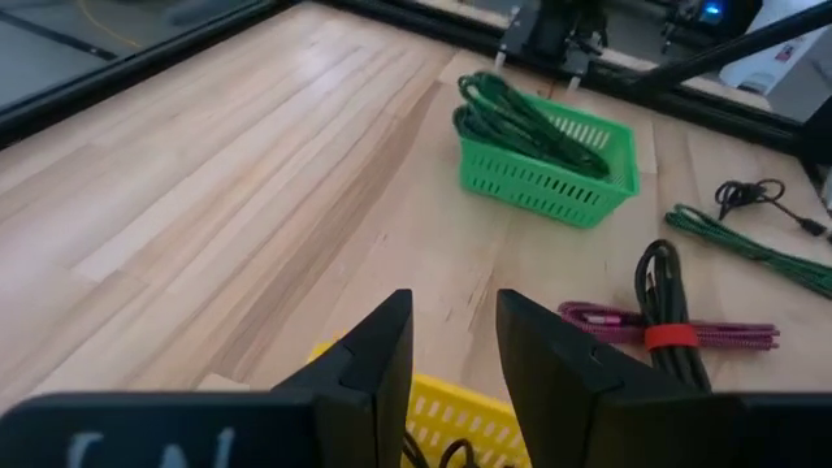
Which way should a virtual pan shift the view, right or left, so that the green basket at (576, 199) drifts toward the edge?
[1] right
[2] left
2
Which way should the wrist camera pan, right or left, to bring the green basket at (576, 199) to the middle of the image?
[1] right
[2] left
1
